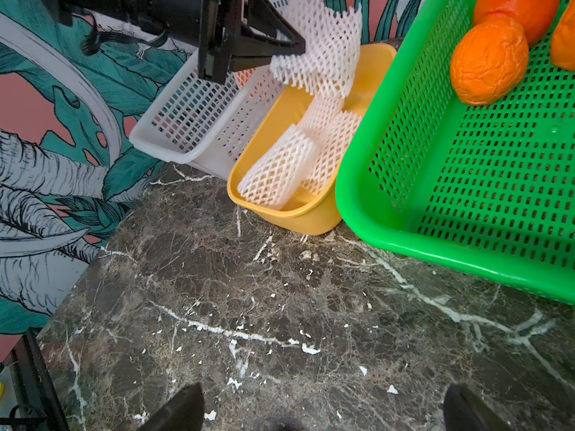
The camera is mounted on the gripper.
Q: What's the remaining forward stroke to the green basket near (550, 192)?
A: 17.1 centimetres.
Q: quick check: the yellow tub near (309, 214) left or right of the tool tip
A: Left.
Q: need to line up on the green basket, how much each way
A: Right by 19.9 centimetres / up by 1.8 centimetres.
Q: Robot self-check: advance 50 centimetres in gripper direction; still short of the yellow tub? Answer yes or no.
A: No.
